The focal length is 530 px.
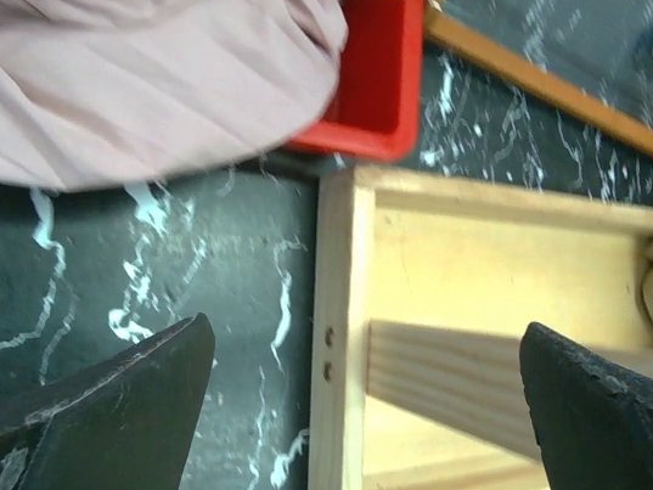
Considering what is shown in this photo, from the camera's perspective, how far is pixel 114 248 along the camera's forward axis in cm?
31.2

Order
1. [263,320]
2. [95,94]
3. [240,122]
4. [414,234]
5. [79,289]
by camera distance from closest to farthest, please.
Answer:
[95,94] → [240,122] → [79,289] → [263,320] → [414,234]

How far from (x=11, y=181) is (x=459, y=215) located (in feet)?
0.969

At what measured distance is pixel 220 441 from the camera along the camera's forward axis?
0.329 m

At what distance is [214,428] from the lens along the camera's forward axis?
0.328 metres

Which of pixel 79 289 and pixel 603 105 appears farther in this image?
pixel 603 105

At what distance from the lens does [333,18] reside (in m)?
0.299

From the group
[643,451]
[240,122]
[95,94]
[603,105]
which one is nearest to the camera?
[643,451]

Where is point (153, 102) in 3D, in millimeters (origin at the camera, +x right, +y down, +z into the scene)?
(-69, -58, 220)

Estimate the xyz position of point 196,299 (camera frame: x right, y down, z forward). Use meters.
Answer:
(-0.079, 0.034, 0.329)

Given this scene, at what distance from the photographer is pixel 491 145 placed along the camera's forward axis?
0.432m

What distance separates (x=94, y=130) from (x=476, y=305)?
0.301 meters

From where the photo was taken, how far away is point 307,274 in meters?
0.358

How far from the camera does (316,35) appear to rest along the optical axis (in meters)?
0.291

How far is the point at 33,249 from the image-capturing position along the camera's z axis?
0.296 metres

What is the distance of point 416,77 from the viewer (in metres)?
0.311

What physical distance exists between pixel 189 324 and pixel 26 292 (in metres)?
0.203

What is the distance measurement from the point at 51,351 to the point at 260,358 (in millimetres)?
118

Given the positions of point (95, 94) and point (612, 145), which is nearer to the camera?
point (95, 94)

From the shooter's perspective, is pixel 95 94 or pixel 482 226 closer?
pixel 95 94

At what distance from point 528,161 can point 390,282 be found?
0.178 metres

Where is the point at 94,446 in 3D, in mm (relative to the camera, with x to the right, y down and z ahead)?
(-38, 33, 88)

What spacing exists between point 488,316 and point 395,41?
223mm
